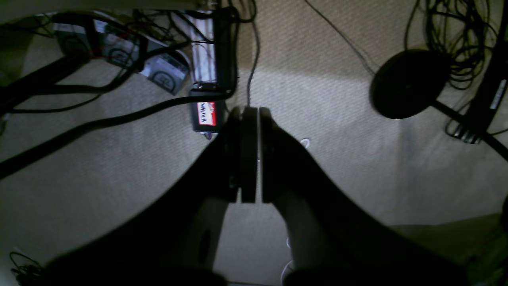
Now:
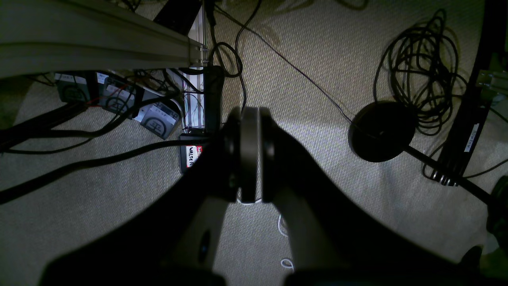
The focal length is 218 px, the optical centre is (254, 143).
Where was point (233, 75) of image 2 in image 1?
[246, 21]
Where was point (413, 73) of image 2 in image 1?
[450, 17]
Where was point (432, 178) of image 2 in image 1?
[454, 135]
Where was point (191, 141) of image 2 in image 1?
[203, 97]
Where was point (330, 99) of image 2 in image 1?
[352, 49]
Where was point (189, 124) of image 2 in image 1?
[199, 79]
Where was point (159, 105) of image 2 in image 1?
[166, 57]
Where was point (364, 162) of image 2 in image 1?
[383, 119]
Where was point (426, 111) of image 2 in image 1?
[460, 61]
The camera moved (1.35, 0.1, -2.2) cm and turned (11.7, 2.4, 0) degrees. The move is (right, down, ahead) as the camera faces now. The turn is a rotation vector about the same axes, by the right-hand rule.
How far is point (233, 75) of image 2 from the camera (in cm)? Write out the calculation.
Same point in image 1: (246, 21)
Lens distortion: small
Corrected for the turn = (246, 21) rotated by (-11.7, -2.4, 0) degrees = (238, 74)
Parallax in x = 238 − 233 = 5 px, too small to triangulate
Depth ≈ 63.3 cm
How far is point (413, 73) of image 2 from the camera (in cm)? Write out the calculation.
Same point in image 1: (450, 17)
Lens distortion: small
Corrected for the turn = (450, 17) rotated by (-11.7, -2.4, 0) degrees = (418, 74)
Parallax in x = 418 − 413 = 5 px, too small to triangulate
Depth ≈ 65.7 cm
